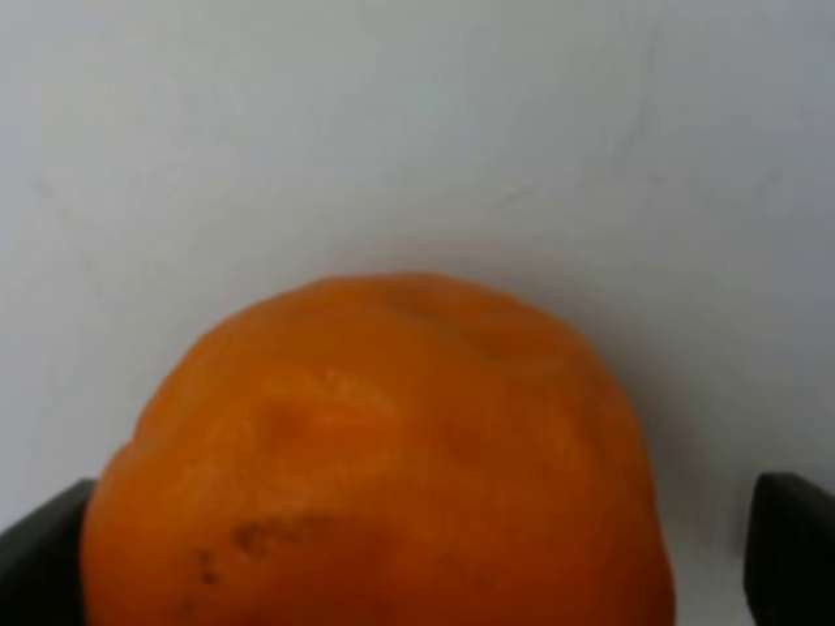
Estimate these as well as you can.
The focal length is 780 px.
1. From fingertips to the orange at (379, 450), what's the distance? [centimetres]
4.6 centimetres
